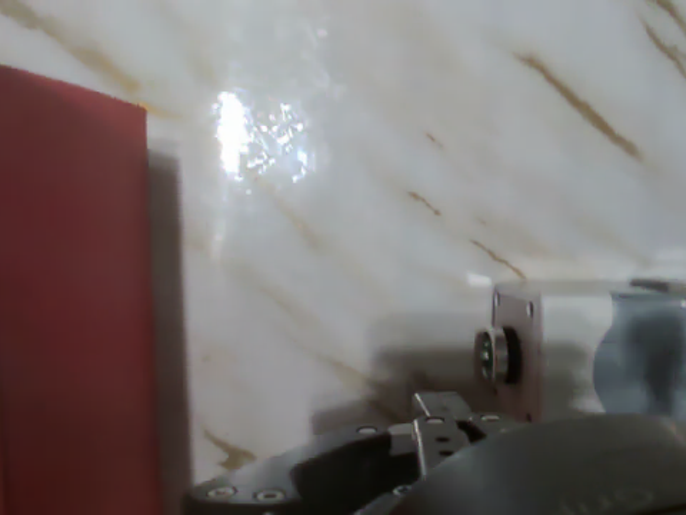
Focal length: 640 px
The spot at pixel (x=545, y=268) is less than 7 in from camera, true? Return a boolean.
False
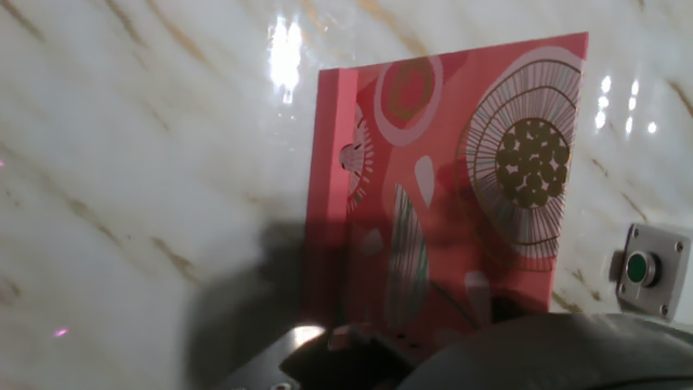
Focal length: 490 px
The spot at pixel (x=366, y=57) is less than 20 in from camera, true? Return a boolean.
True
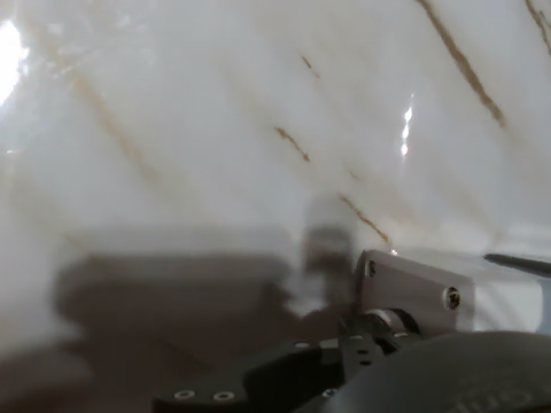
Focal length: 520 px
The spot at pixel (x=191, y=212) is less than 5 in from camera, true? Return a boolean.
False
